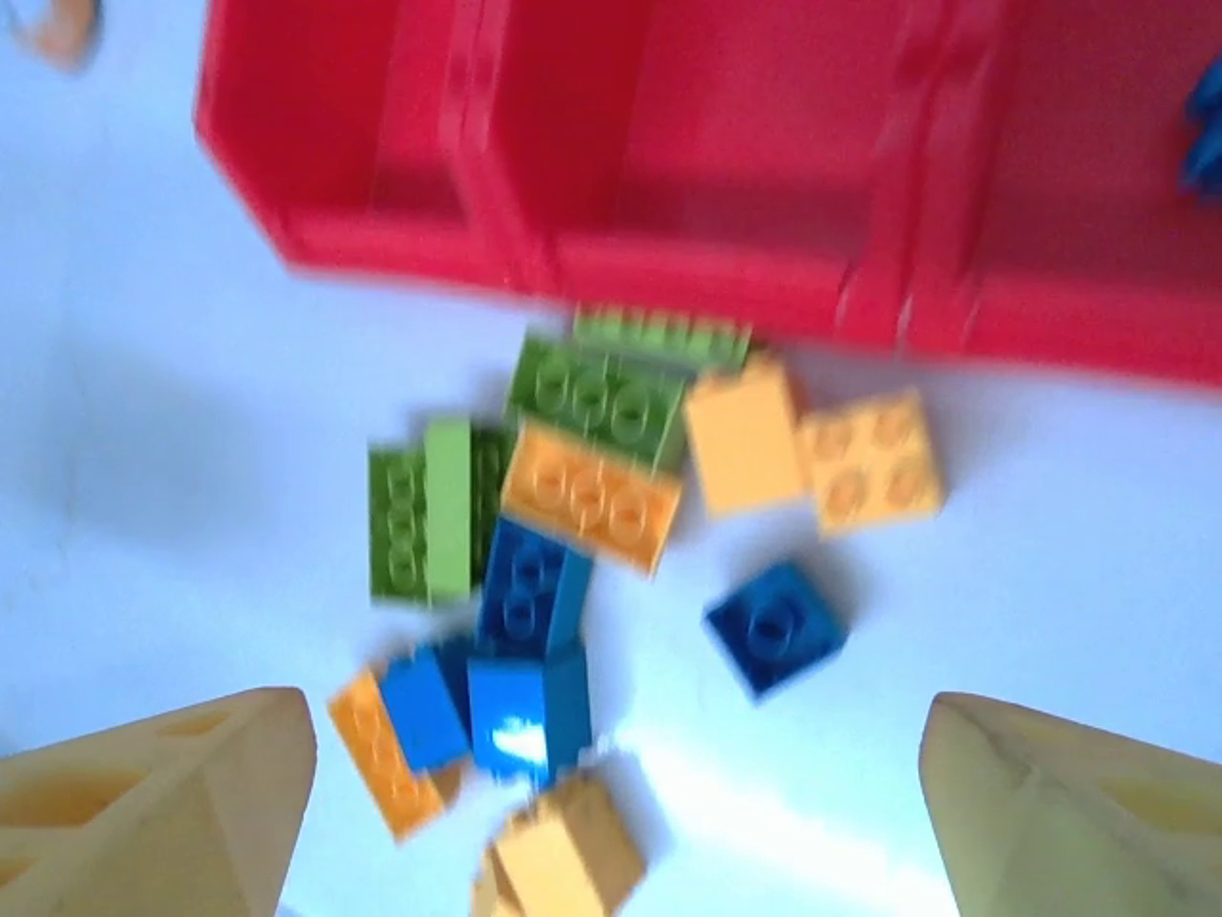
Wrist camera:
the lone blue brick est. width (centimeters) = 3.4
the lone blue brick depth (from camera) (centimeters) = 23.0
